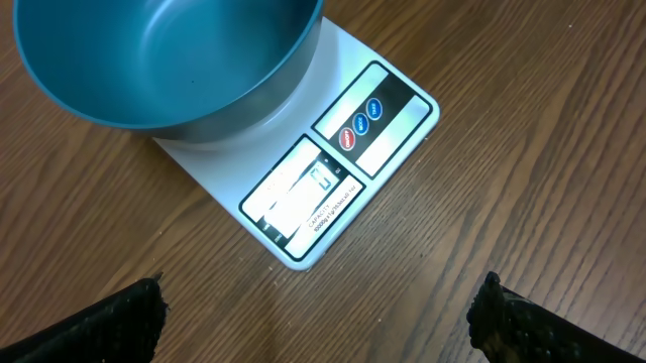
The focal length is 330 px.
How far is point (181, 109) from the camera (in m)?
0.219
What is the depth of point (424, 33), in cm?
25.8
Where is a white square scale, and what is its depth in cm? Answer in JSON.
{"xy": [295, 174], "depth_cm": 22.1}
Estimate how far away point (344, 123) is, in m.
0.226
